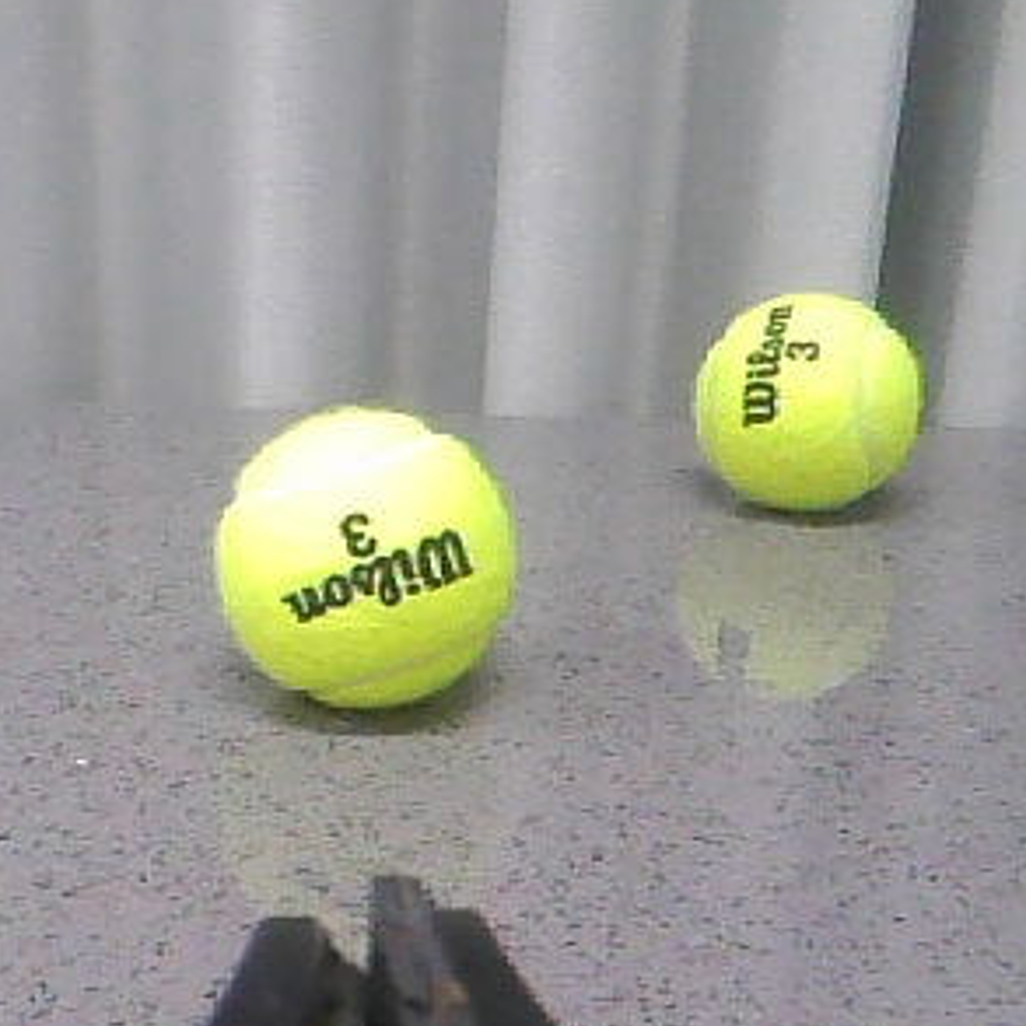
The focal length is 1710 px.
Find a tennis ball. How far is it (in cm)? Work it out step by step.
Location: (365, 558)
Edges: (365, 407), (365, 709)
Span in pixels = 709 - 407 = 302 px
Real span ≈ 6.7 cm
Distance from the camera = focal length * real span / span in pixels = 1710 * 6.7 / 302 = 37.9 cm
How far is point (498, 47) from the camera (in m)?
0.632
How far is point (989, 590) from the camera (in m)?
0.481
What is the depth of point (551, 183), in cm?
63.7
